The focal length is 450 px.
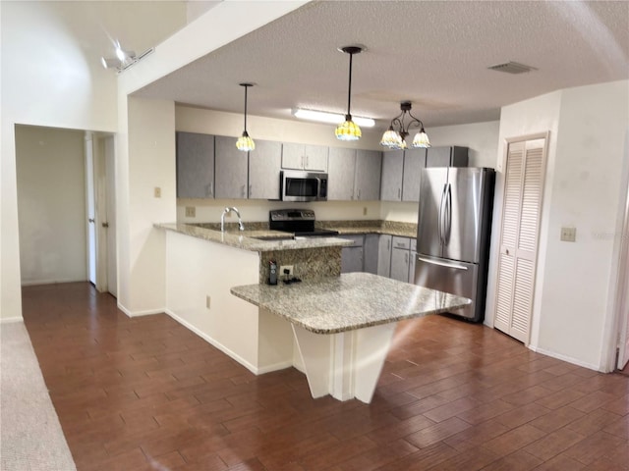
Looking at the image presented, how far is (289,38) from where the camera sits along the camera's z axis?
8.38ft

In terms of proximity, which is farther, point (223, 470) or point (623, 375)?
point (623, 375)

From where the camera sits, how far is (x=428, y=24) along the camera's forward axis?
2.29 m

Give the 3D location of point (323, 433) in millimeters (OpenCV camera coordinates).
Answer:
(53, 1130, 2594)

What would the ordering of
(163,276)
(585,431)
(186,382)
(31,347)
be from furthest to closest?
(163,276)
(31,347)
(186,382)
(585,431)

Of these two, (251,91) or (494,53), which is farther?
(251,91)

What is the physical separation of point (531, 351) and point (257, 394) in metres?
2.47

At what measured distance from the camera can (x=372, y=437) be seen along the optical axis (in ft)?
8.42

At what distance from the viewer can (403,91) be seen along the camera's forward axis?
12.8ft

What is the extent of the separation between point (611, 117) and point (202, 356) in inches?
145

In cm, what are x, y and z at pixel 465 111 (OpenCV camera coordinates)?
(158, -131, 477)

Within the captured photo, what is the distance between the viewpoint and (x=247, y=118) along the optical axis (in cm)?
555

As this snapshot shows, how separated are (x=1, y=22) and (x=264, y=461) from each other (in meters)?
4.40

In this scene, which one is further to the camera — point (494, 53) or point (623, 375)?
point (623, 375)

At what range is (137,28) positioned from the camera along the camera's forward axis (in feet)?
15.4

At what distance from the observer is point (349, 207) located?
22.2 ft

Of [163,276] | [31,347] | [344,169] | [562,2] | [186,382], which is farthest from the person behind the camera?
[344,169]

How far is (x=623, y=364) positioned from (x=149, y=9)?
18.2 ft

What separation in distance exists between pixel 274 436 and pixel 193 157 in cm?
336

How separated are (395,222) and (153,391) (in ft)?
15.0

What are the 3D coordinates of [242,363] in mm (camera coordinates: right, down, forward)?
(-559, 993, 3520)

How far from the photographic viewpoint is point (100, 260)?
18.8 ft

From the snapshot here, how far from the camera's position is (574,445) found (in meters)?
2.55
